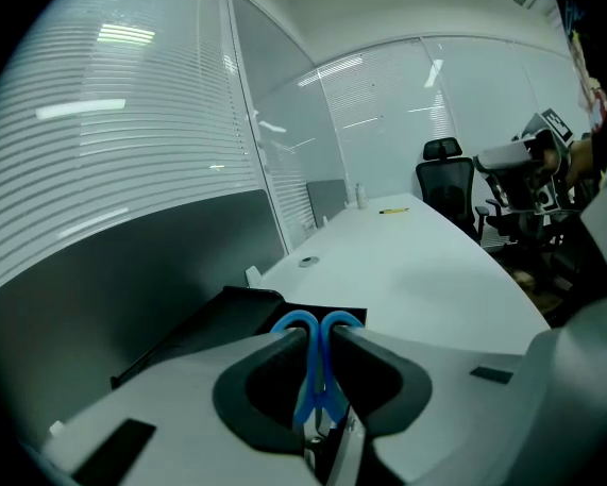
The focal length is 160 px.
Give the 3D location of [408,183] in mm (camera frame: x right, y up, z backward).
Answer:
(986, 571, -1288)

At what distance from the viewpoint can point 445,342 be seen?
13.3 centimetres

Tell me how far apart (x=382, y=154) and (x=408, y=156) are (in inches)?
9.90

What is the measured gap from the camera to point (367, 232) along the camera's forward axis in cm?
58.5

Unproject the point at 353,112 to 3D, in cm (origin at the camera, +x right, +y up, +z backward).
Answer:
(46.3, 127.6, -126.0)

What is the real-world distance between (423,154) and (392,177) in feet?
1.162

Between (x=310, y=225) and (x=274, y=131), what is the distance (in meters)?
0.443

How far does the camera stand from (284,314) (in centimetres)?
21.5

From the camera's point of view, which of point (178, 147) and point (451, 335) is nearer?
point (451, 335)

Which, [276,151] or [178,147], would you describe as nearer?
[178,147]

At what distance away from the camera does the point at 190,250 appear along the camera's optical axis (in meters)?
0.280

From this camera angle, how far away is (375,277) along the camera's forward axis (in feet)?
1.026

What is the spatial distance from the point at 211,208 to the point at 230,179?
139mm

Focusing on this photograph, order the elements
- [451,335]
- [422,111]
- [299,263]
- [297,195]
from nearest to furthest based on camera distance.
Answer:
[451,335], [299,263], [297,195], [422,111]

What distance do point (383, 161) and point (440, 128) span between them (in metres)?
0.643

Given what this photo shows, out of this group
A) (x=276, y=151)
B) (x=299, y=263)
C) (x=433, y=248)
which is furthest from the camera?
(x=276, y=151)

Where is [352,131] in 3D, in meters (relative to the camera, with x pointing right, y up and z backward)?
(0.461, 1.095, -1.339)

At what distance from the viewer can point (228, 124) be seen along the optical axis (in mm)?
402

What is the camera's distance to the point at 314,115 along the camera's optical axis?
958 mm

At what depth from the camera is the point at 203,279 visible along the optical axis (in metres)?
0.297

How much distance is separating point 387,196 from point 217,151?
4.781ft

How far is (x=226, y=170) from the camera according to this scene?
0.407m

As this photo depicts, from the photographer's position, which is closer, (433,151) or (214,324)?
(214,324)
